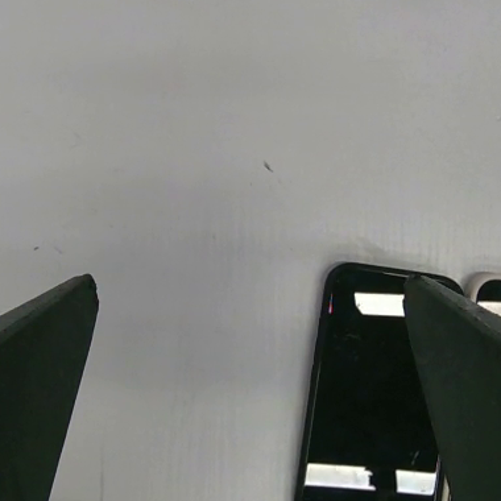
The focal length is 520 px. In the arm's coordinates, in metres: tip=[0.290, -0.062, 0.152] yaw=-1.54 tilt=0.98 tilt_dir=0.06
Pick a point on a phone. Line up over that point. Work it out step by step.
Phone: at (367, 476)
Where the gripper would land: (265, 283)
Error right in the image ≈ 0.054 m
Error up in the image ≈ -0.103 m
Image right, in the arm's axes = (cos(yaw), sin(yaw)) = (cos(-1.54), sin(-1.54)) = (0.031, -1.000)
Image up, in the arm's axes = (-sin(yaw), cos(yaw)) = (1.000, 0.031)
Move = error right × image right + error up × image up = 0.054 × (0.031, -1.000) + (-0.103) × (1.000, 0.031) = (-0.101, -0.057) m
Goal = tip + move = (0.290, -0.062) + (-0.101, -0.057) = (0.189, -0.119) m
Distance to move = √((-0.101)² + (-0.057)²) = 0.116 m
Lined up before moving (within 0.02 m)? 0.116 ≥ 0.02, so no
